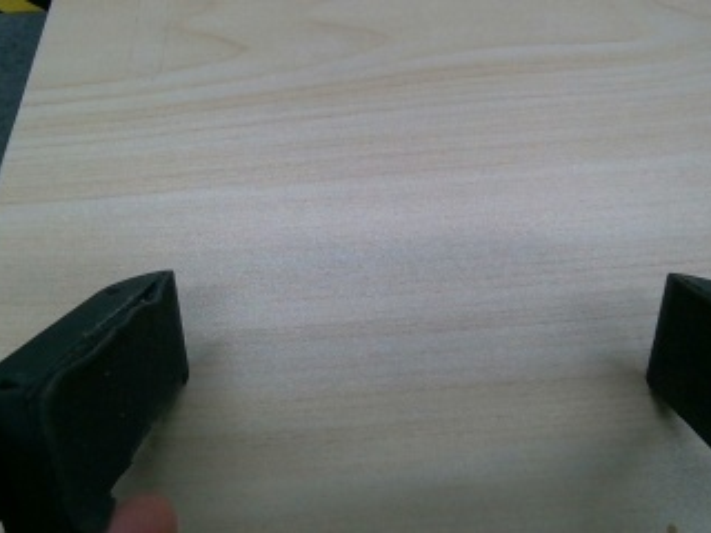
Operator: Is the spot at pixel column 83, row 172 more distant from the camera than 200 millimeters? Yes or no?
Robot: No
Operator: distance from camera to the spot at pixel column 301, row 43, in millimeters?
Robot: Its depth is about 140 millimeters.
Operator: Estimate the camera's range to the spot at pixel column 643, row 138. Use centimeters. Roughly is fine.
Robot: Its depth is about 12 centimeters.
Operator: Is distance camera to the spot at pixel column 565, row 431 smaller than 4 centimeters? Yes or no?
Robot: No
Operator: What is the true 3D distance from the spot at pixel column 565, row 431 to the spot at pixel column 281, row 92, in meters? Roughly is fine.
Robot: I get 0.11 meters.
